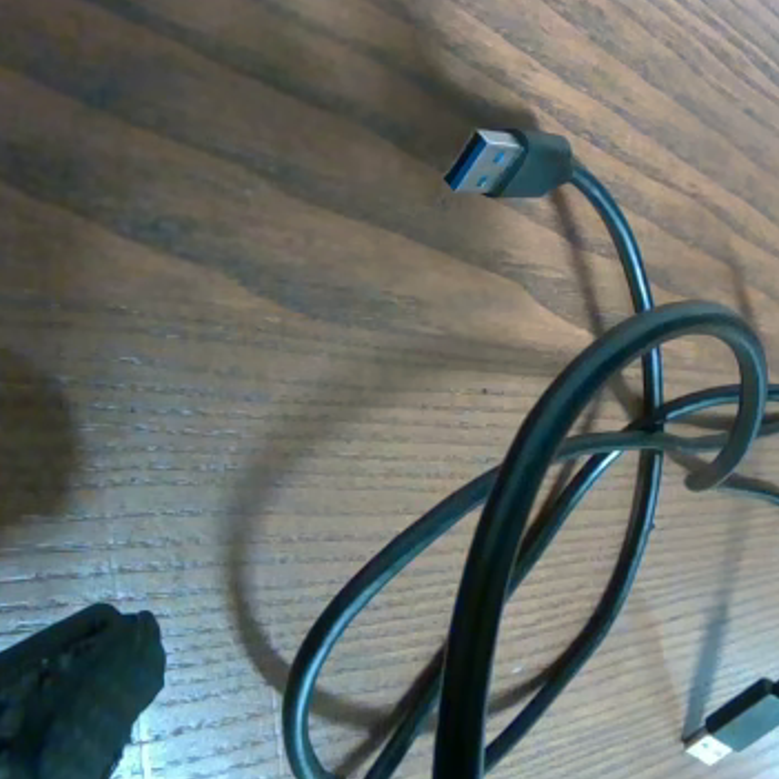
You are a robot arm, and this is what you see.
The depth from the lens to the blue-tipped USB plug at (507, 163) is 14.8 cm.
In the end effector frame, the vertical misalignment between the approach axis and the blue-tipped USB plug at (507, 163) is 5.0 cm up.
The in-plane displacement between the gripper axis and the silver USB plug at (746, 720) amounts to 8.5 cm right and 12.8 cm down.
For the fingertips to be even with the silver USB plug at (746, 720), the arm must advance 9.4 cm.
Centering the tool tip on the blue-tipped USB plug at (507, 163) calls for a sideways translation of 0.4 cm right.
